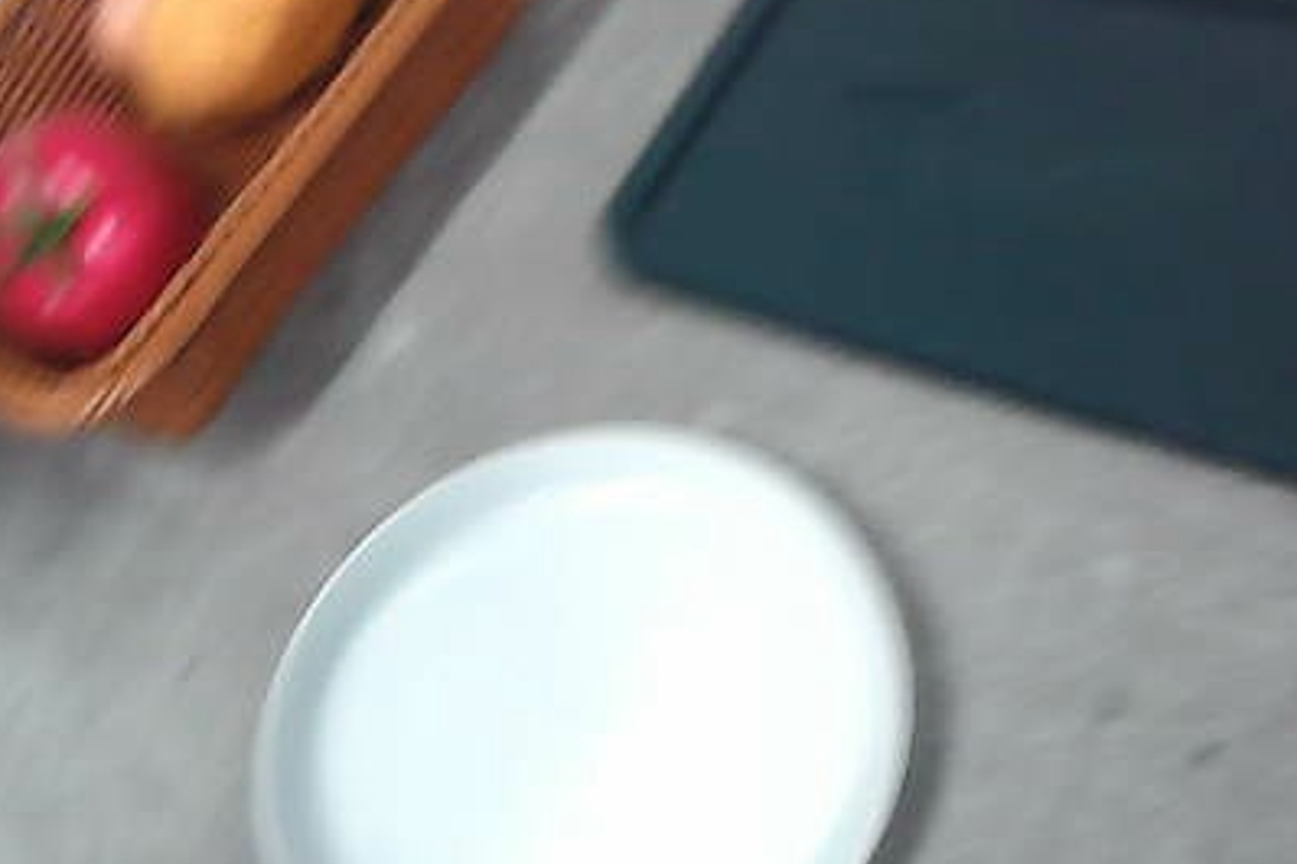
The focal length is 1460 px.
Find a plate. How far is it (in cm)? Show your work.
Pixel: (601, 692)
Endpoints: (256, 813), (908, 665)
Size in the image = √((908 − 256)² + (813 − 665)²) = 669 px
Real size ≈ 18.7 cm
Depth = focal length × real size / size in the image = 1460 × 18.7 / 669 = 40.8 cm
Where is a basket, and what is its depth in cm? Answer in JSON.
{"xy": [294, 174], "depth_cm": 47.3}
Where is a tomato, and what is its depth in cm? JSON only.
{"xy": [86, 213], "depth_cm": 50.3}
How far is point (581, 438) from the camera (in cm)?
44.5
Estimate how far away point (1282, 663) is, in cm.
36.2
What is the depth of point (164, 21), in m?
0.53
